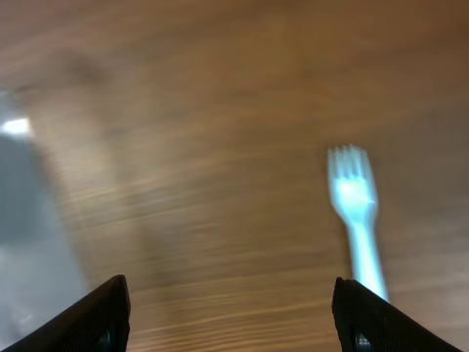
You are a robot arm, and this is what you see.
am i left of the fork Yes
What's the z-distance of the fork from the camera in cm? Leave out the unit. 23.7
